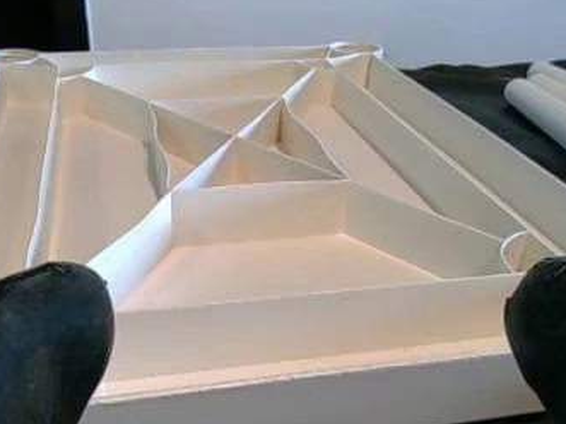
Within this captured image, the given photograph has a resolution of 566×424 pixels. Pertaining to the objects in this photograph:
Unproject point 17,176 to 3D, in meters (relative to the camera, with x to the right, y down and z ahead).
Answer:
(-0.152, -0.020, 0.397)

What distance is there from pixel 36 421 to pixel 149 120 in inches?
16.91

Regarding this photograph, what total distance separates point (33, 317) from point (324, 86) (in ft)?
1.782

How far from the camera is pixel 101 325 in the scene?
0.300 feet

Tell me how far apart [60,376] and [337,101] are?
520mm

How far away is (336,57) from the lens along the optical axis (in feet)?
2.182

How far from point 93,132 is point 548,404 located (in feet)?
1.466

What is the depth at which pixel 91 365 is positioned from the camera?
0.088 metres

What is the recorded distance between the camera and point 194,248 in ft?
1.187

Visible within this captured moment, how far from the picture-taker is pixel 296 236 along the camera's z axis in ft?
1.248

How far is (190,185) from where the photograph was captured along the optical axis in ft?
1.254

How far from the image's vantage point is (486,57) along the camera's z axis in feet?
2.828

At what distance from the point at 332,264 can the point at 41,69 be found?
35.5 centimetres

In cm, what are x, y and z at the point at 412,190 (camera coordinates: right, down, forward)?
(8.0, -1.2, 43.6)

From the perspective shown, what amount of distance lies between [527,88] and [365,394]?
19.21 inches

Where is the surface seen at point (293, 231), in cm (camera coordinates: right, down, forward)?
(0.6, 1.1, 38.0)

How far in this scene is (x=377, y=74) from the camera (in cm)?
64.4

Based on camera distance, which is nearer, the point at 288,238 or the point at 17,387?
the point at 17,387

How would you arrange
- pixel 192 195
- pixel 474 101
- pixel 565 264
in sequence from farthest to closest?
pixel 474 101
pixel 192 195
pixel 565 264

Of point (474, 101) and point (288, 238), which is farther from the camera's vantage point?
point (474, 101)

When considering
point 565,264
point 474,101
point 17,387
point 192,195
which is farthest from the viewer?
point 474,101

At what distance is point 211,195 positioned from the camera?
0.370 m

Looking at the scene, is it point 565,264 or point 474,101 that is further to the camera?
point 474,101
